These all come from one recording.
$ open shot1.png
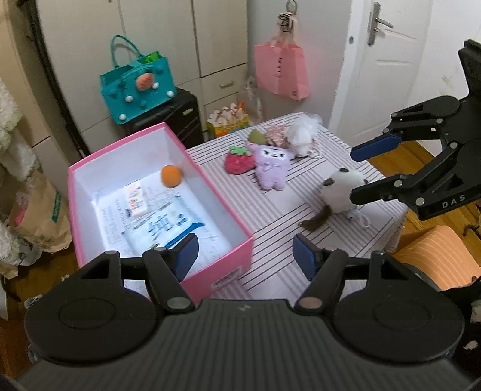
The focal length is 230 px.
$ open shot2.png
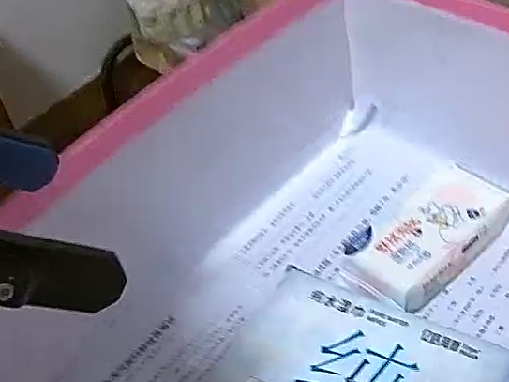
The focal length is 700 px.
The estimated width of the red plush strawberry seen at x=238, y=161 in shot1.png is 58 millimetres.
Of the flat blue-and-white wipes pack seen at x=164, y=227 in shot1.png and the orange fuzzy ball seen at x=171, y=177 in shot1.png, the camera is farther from the orange fuzzy ball.
